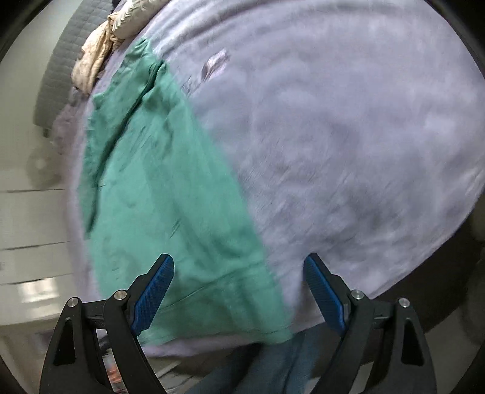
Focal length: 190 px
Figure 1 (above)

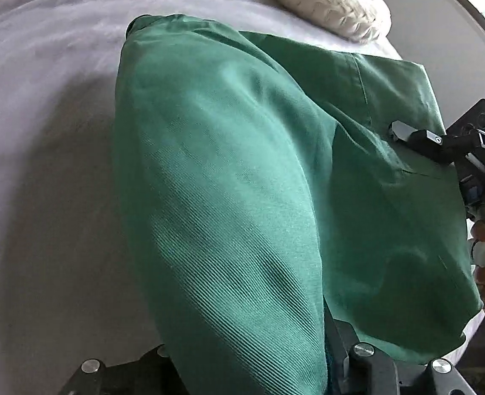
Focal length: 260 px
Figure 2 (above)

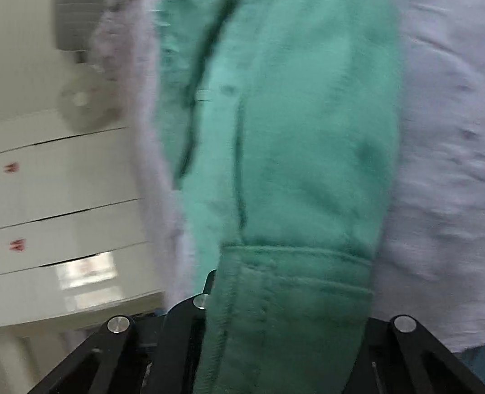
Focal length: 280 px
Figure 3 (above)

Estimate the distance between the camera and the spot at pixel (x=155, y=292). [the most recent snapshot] Approximately 197.5 centimetres
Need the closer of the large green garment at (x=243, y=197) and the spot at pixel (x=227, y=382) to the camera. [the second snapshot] The spot at pixel (x=227, y=382)
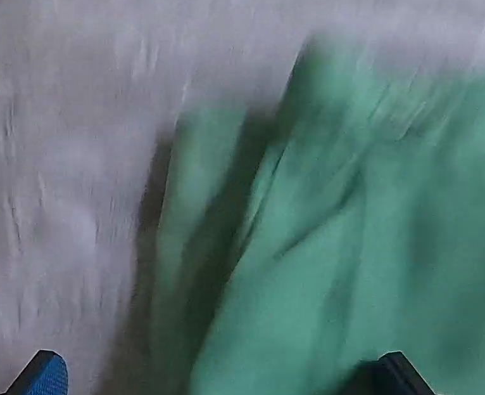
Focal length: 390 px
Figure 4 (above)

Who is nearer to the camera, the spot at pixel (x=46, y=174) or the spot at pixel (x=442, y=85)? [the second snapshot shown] The spot at pixel (x=46, y=174)
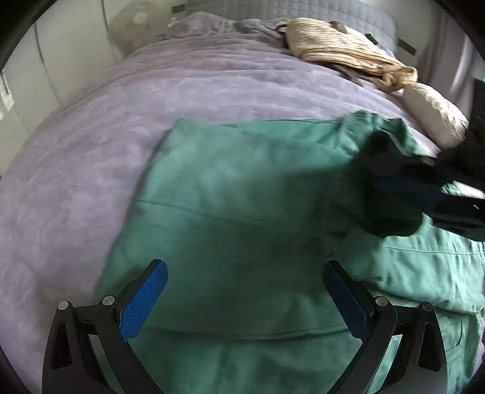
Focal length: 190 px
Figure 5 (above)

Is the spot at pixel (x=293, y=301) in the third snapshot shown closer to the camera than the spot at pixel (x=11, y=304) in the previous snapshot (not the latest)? Yes
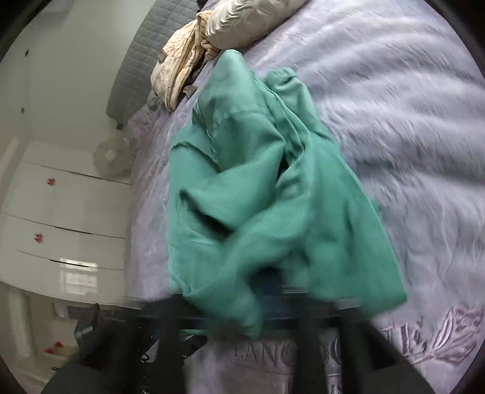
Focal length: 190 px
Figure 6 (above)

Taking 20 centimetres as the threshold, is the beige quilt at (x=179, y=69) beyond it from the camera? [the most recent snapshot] Yes
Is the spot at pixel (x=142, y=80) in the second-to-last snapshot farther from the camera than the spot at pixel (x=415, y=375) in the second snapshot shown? Yes
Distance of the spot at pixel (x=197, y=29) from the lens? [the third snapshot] Approximately 34.0 centimetres
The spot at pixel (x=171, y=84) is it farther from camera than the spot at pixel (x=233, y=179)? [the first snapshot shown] Yes
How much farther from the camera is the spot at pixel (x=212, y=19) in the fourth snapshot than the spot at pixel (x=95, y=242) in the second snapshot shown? 3.8 centimetres
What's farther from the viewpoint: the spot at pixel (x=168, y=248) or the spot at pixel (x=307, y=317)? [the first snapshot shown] The spot at pixel (x=168, y=248)
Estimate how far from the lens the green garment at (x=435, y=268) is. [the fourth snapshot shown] Approximately 12.2 centimetres
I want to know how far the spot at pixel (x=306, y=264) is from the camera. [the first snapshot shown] Approximately 11.6 centimetres
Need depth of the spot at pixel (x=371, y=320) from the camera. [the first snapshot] Approximately 5.0 centimetres
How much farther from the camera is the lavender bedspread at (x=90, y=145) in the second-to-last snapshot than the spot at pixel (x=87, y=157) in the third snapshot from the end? 3.4 centimetres
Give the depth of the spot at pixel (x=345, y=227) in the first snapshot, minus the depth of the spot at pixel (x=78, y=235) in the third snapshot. -179.8 centimetres
